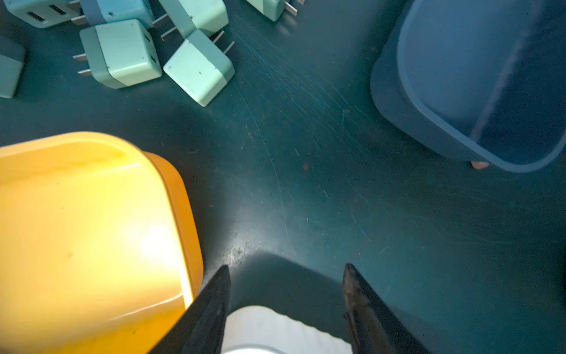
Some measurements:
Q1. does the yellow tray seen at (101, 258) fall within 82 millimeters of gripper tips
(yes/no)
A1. No

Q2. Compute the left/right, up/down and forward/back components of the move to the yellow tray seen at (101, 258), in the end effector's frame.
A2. 168 millimeters to the left / 63 millimeters down / 64 millimeters forward

